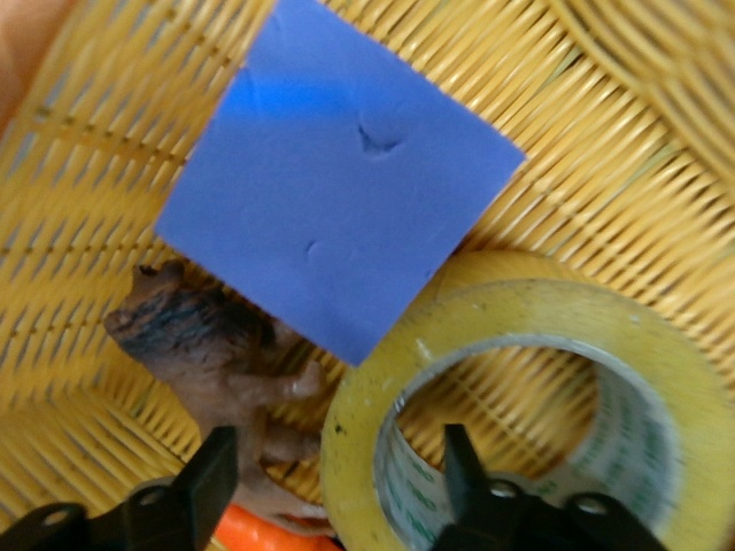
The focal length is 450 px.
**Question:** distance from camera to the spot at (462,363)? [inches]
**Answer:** 6.2 in

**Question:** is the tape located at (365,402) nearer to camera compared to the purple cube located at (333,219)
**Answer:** No

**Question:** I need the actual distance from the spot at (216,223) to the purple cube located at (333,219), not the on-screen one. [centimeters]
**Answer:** 2.5 cm

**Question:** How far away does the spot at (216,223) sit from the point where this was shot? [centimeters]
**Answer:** 9.3 cm

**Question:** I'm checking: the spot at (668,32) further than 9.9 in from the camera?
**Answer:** No

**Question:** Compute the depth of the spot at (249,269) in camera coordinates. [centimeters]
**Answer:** 9.5 cm

